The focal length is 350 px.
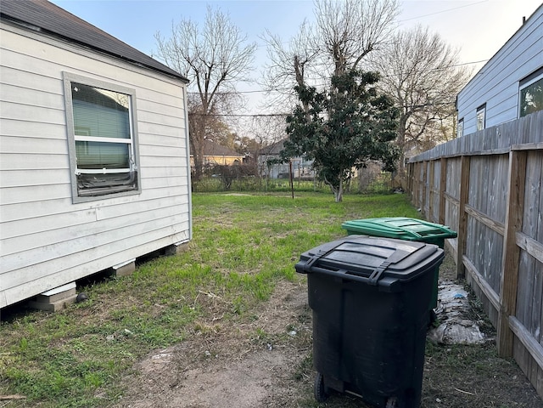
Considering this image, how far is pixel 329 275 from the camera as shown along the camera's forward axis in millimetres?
1986

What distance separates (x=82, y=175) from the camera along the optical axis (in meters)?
4.22

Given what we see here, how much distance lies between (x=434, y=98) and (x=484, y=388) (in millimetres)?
21066

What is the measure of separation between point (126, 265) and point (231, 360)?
107 inches

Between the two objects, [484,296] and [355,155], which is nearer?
[484,296]

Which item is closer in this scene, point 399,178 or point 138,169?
point 138,169

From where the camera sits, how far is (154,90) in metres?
5.42

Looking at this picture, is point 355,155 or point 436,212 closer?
point 436,212

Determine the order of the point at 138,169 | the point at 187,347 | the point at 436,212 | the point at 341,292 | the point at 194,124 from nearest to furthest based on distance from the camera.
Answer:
the point at 341,292, the point at 187,347, the point at 138,169, the point at 436,212, the point at 194,124

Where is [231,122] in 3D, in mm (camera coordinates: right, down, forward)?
(-2943, -5918, 25484)

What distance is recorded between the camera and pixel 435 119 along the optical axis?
20859mm

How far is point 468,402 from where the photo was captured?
2197mm

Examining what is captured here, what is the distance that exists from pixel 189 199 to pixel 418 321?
4.98 m

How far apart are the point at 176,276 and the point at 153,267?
632 mm

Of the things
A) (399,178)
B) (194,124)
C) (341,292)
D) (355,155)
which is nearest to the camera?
(341,292)

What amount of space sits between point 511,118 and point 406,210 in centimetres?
469

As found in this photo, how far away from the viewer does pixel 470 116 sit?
9.55 m

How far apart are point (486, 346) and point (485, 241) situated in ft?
3.60

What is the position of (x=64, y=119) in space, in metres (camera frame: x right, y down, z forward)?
(-2.33, -0.95, 3.94)

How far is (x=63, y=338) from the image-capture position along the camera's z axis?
319cm

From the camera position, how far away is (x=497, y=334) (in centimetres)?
274

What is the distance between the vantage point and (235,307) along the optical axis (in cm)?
384

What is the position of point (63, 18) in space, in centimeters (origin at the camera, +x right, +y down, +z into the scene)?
(-289, -258, 485)
